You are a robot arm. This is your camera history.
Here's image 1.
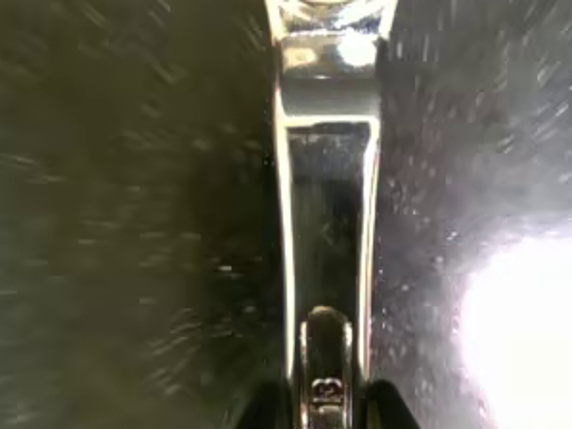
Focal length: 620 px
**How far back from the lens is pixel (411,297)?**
12.1 cm

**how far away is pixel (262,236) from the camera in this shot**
12.2 cm

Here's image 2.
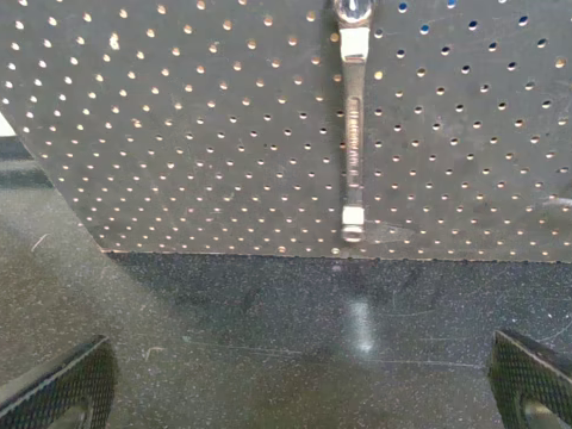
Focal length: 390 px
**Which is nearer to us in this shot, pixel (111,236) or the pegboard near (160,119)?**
the pegboard near (160,119)

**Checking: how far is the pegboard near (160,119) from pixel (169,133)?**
1.2 cm

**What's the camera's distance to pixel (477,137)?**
26.3 cm

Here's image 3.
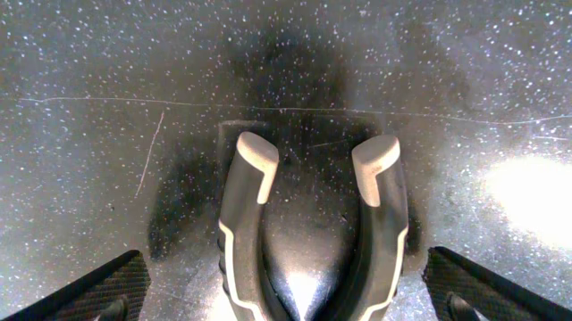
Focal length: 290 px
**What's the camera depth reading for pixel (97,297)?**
7.8 cm

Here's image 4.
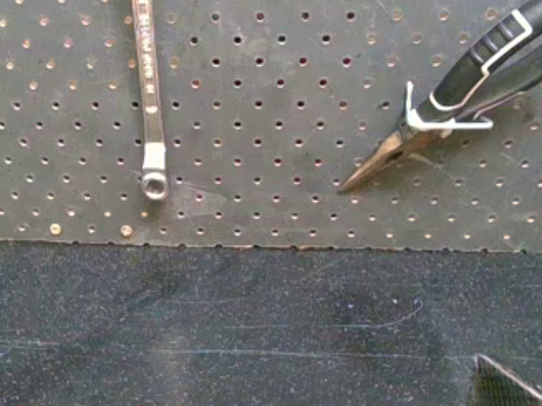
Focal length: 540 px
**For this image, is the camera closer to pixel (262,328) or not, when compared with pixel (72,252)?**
yep

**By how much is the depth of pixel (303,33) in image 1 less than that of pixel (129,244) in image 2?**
31.0 cm

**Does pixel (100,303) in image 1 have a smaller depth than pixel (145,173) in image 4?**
yep

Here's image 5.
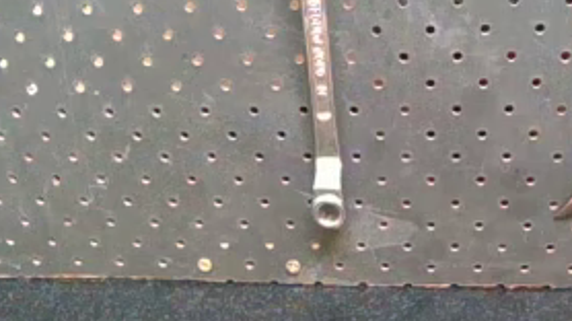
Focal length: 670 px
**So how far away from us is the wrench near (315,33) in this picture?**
32.8 cm

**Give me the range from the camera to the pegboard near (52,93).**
37.8 cm

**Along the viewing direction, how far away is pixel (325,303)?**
37.1 cm

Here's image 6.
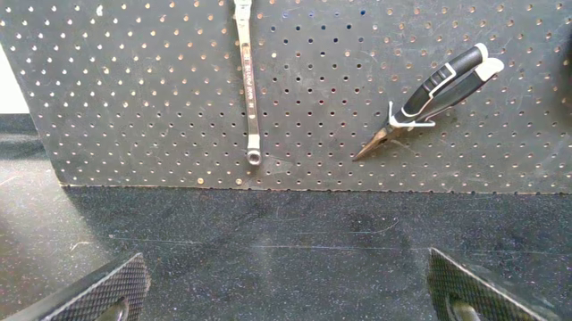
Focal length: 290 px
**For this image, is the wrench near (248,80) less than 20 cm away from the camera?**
nope

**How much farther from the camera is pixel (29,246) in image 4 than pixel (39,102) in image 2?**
7.3 cm

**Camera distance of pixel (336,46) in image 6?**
30.3 cm

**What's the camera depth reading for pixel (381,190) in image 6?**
37.6 cm

